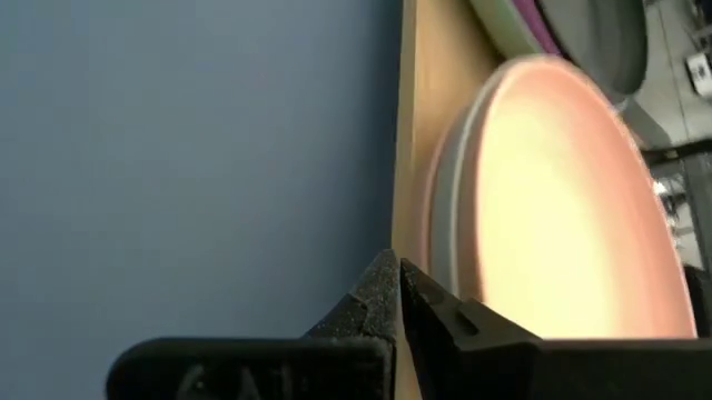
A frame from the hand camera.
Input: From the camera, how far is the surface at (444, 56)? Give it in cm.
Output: 19.3 cm
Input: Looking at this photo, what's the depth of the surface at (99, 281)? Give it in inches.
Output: 4.9 in
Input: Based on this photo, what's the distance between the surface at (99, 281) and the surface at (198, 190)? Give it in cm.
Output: 4.7 cm
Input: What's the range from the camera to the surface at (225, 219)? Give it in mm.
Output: 152 mm
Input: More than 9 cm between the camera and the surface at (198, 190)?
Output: yep
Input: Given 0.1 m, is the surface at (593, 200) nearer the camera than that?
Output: nope
